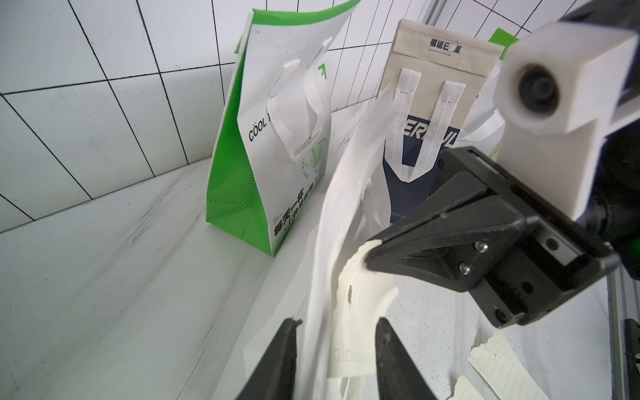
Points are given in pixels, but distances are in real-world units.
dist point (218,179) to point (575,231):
27.5 cm.
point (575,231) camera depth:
11.2 cm.
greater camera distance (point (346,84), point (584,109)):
Point (346,84).
